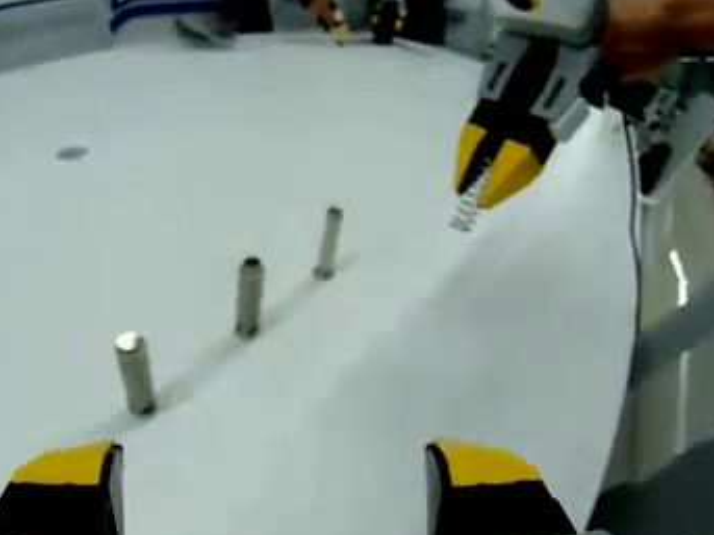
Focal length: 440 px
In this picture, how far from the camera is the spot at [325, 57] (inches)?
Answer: Roughly 41.6 inches.
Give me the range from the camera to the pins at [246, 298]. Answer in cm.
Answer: Roughly 25.9 centimeters.
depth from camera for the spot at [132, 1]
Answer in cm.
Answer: Roughly 178.0 centimeters.
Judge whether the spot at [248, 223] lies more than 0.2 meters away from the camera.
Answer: Yes.
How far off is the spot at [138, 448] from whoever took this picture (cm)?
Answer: Roughly 19.9 centimeters.
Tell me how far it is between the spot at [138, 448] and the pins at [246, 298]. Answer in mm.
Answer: Roughly 109 millimeters.
